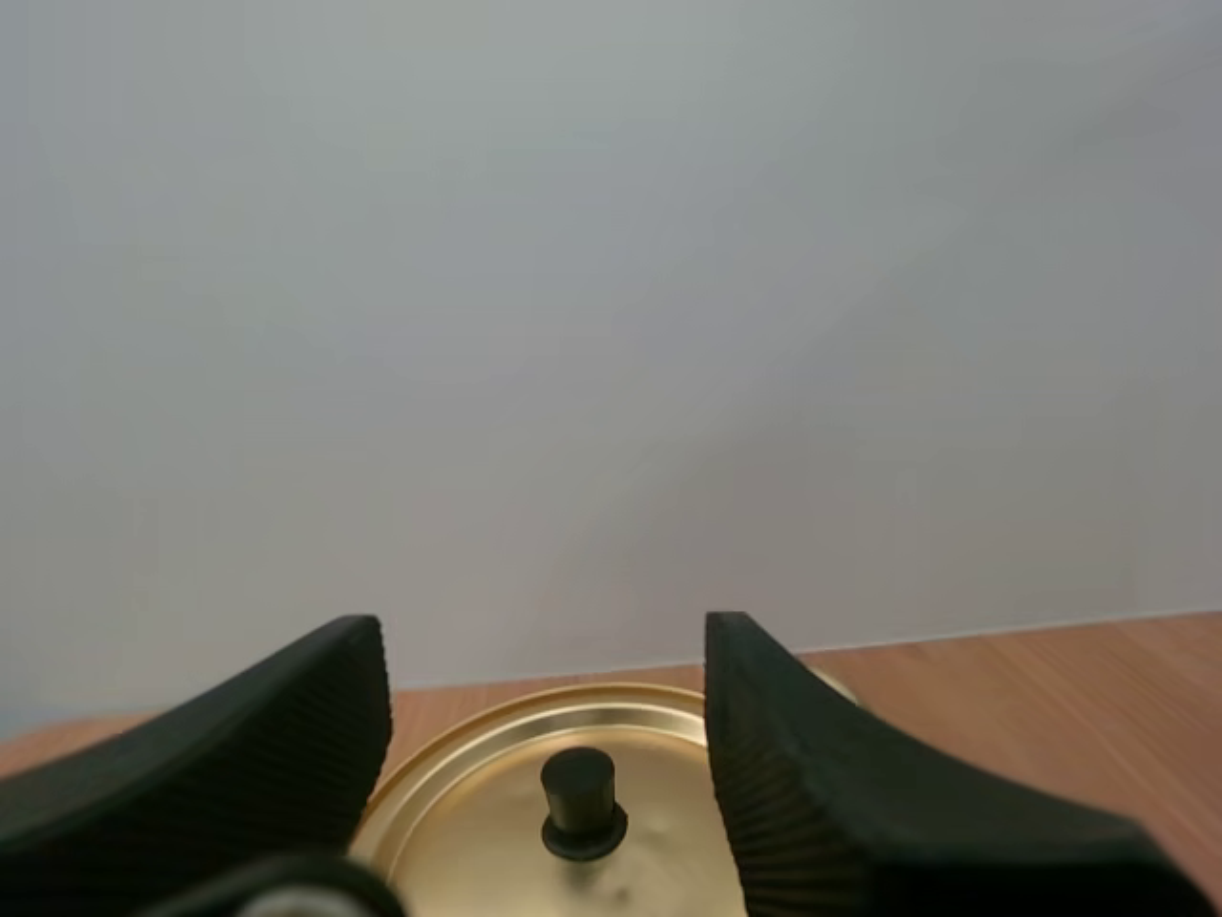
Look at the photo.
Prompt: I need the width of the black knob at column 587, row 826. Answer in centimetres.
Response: Probably around 2.1 cm.

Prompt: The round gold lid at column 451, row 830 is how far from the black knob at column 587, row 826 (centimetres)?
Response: About 5.5 cm apart.

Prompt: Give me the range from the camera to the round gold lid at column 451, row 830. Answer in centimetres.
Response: About 25.2 cm.

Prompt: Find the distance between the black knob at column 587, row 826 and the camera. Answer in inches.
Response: Looks like 9.0 in.

